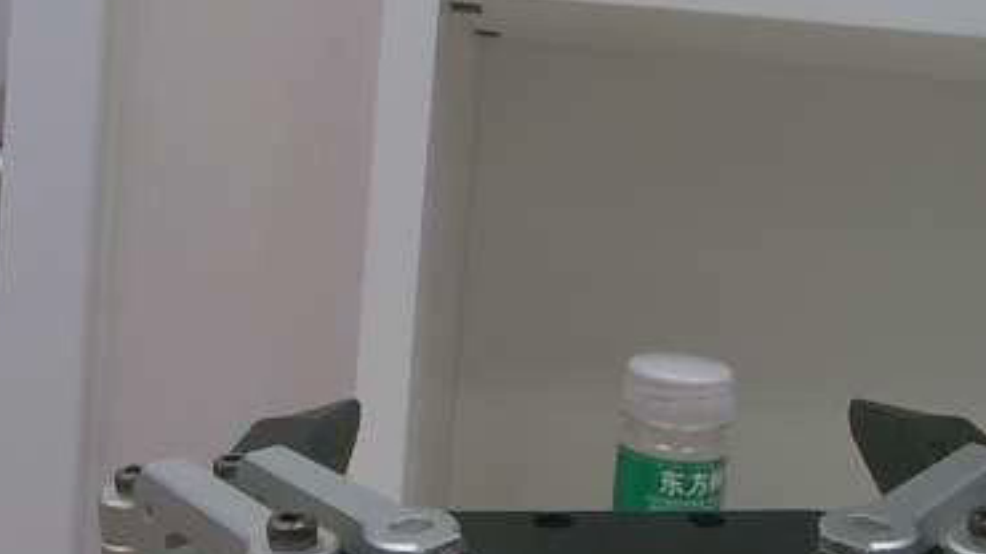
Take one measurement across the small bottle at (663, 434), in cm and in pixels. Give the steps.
Physical span ≈ 3.6 cm
Edge pixels: (621, 430), (724, 441)
Apparent span = sqrt((724 - 621)^2 + (441 - 430)^2) = 104 px
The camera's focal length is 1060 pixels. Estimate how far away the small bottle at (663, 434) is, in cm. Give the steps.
Distance from the camera = focal length * physical span / apparent span = 1060 * 3.6 / 104 = 36.7 cm
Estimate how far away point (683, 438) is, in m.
0.37
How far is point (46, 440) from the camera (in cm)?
58.9
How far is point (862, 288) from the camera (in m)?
0.59
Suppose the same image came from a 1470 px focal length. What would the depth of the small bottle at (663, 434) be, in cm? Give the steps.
Distance from the camera = focal length * physical span / apparent span = 1470 * 3.6 / 104 = 50.9 cm
